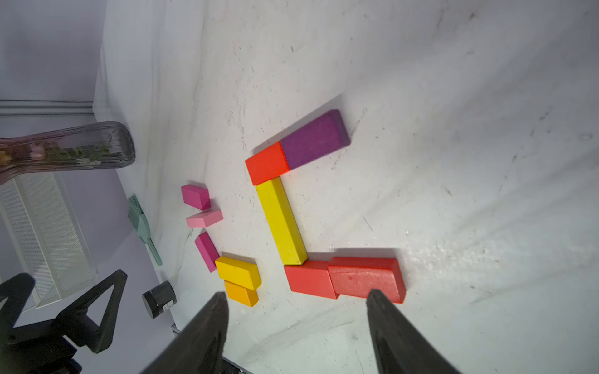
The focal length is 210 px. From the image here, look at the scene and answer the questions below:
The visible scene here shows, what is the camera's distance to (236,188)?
0.28 metres

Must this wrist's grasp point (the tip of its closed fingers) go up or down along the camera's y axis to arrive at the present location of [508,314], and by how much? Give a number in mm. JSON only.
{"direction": "down", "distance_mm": 28}

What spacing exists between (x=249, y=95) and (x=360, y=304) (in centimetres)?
22.9

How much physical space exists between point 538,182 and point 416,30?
0.10 meters

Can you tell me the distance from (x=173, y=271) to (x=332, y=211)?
53.7 cm

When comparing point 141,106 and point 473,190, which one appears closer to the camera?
point 473,190

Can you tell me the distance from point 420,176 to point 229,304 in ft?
1.25

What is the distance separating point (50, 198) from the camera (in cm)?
50.5

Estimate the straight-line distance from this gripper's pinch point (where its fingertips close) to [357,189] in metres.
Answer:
0.11

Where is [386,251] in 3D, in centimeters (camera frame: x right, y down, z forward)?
(7.6, 5.3, 17.5)

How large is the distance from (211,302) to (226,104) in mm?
221

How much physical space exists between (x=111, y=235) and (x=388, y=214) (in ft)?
2.70

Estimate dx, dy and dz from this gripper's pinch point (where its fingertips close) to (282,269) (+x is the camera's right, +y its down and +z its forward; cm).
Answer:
(-1.7, 5.1, 17.0)

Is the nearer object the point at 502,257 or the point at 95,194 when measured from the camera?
the point at 502,257

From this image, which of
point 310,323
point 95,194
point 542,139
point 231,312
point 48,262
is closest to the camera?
point 542,139

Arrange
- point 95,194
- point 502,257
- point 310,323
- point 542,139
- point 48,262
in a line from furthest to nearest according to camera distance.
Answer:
1. point 95,194
2. point 48,262
3. point 310,323
4. point 502,257
5. point 542,139

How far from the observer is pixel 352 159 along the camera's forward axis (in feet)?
0.57

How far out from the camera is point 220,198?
0.32 m

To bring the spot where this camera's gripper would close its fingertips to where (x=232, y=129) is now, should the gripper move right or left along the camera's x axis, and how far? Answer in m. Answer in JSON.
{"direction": "left", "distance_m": 0.078}

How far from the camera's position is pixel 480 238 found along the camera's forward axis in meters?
0.13

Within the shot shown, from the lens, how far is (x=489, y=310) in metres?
0.14

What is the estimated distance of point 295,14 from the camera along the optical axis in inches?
6.83

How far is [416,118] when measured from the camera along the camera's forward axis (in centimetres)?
14.0

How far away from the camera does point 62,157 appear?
0.42 m

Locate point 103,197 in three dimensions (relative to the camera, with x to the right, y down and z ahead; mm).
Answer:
(-601, 42, 656)

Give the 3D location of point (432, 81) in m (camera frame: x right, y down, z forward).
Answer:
(0.085, -0.059, 0.130)

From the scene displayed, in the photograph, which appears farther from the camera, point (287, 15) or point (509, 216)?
point (287, 15)
